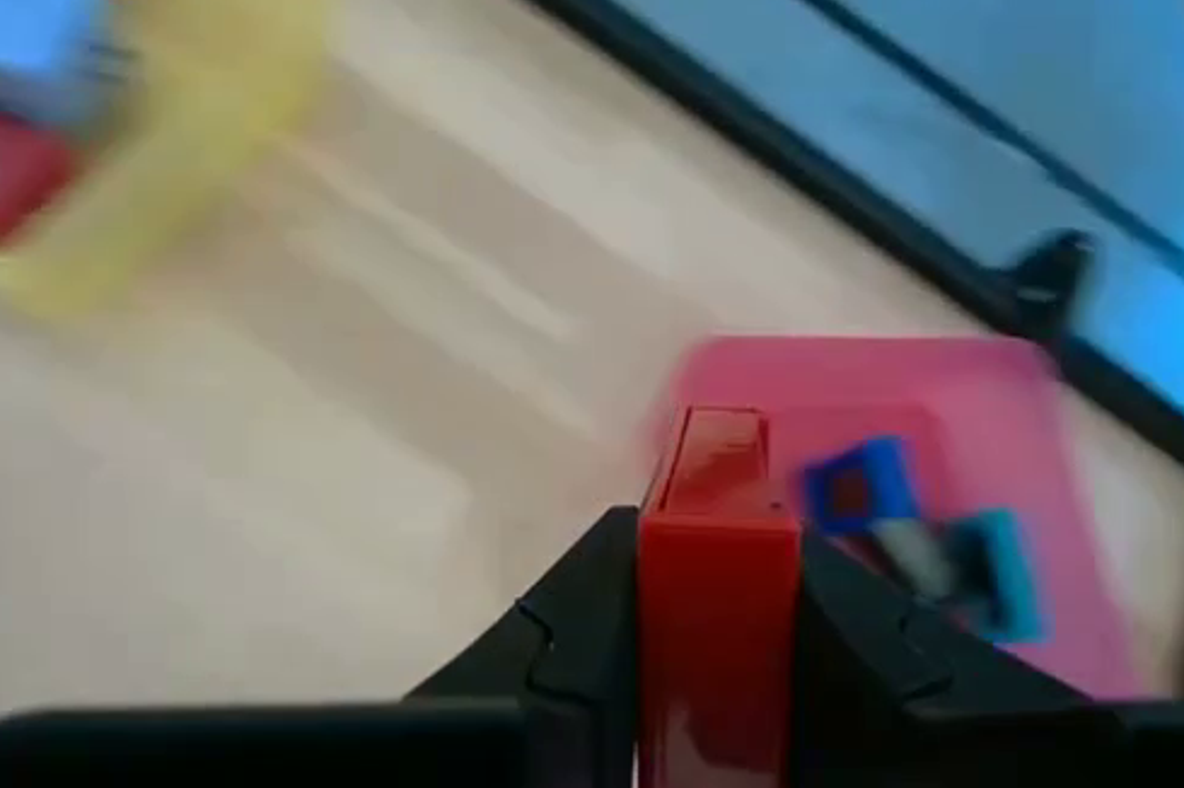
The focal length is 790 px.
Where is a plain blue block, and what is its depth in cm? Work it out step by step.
Pixel: (859, 491)
Edges: (848, 450), (868, 530)
Apparent size = sqrt((868 - 848)**2 + (530 - 450)**2) = 82 px
Physical size ~ 3.6 cm
Depth = focal length * physical size / apparent size = 790 * 3.6 / 82 = 34.7 cm
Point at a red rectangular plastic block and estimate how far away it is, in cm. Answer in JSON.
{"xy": [718, 566], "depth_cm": 8.0}
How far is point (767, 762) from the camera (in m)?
0.085
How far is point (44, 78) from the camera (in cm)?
28.9
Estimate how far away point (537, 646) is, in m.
0.067
